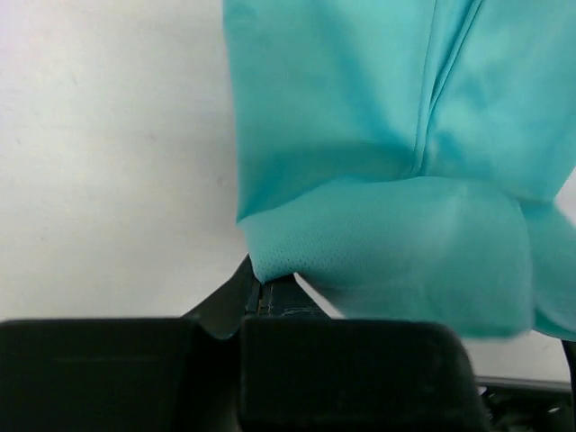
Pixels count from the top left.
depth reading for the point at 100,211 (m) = 0.242
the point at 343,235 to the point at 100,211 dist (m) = 0.186
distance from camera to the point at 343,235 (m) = 0.131
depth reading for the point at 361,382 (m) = 0.031
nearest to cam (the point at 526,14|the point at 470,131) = point at 526,14
